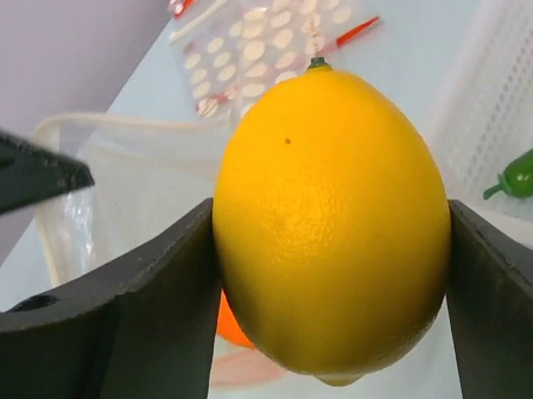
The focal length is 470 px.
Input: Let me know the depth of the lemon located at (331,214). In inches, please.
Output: 3.9 in.
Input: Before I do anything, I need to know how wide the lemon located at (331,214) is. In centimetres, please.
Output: 6.2 cm.
